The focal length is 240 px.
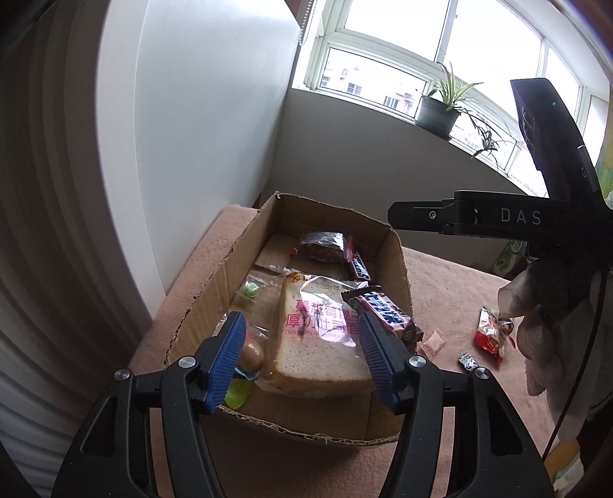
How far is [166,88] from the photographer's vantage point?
0.128 meters

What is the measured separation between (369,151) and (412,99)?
93.1cm

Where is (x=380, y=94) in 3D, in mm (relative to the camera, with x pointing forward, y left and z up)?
(1163, -489, 990)

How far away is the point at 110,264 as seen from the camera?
0.147 metres

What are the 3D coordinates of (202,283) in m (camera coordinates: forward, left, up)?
(0.251, 0.113, -0.033)

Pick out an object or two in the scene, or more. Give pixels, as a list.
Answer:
- round green-and-brown jelly cup (249,358)

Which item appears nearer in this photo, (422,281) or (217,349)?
(217,349)

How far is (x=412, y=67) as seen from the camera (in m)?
0.966

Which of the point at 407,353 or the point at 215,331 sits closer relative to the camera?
the point at 407,353

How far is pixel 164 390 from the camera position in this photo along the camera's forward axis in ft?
0.195

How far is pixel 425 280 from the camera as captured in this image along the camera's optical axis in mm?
332

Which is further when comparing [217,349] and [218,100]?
[218,100]

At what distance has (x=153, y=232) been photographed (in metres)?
0.183

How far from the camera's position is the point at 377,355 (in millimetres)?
84

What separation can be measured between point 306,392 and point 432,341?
180 millimetres

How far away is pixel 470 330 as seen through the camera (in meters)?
0.271

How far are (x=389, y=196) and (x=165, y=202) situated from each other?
74.7 cm

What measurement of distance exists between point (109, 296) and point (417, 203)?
11.38 inches
